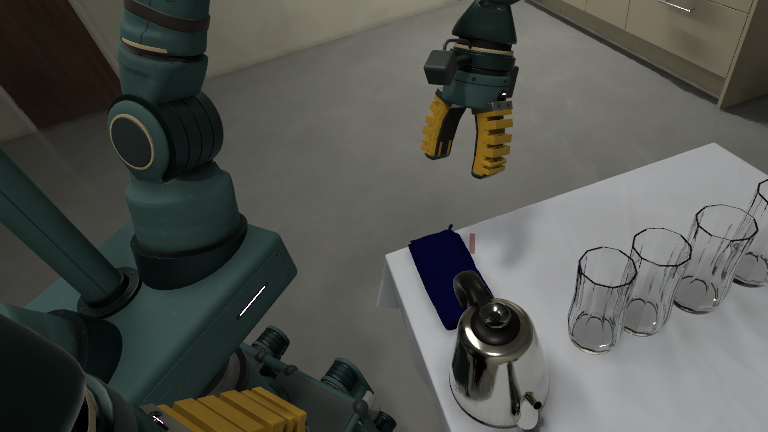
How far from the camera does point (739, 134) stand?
1.95m

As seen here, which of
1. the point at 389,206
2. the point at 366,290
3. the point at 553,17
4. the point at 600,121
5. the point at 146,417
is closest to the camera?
the point at 146,417

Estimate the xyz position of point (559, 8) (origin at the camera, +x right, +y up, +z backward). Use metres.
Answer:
(1.261, 1.491, -3.175)

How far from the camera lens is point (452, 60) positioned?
402 mm

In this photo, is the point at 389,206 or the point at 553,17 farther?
the point at 553,17

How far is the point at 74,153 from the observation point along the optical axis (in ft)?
10.35

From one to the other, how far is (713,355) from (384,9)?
3.68m

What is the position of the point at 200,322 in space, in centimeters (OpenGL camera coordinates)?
(-23.7, -13.7, -57.0)

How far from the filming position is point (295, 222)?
83.57 inches

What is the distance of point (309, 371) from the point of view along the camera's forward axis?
5.030 feet

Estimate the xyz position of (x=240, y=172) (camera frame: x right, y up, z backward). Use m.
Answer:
(-0.824, 0.250, -2.539)

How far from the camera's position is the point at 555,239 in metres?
0.78

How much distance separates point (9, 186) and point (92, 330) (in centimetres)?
18.7

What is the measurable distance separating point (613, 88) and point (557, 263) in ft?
6.77

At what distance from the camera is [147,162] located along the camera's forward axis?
55.4cm

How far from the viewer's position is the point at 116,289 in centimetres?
61.0

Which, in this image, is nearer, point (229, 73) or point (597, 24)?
point (597, 24)

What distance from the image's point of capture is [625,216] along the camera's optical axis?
30.95 inches

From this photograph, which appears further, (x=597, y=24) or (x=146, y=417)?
(x=597, y=24)

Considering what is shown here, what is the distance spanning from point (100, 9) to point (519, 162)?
315.0 centimetres

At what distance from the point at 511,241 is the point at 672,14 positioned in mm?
2102

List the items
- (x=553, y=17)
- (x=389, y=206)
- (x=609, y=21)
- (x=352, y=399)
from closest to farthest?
(x=352, y=399) → (x=389, y=206) → (x=609, y=21) → (x=553, y=17)

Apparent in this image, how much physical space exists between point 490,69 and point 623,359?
17.33 inches
